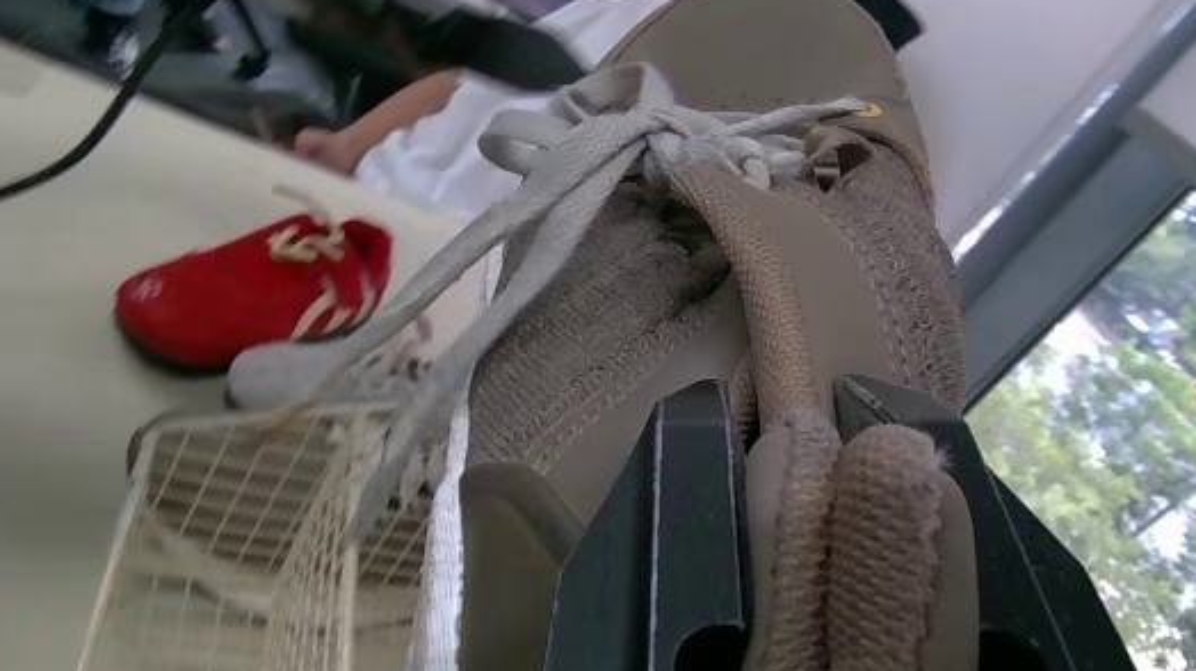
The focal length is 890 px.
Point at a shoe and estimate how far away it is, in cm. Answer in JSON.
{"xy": [306, 277], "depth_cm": 49.6}
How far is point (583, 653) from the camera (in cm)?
6.0
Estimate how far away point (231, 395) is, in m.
0.465
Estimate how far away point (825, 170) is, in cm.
14.5
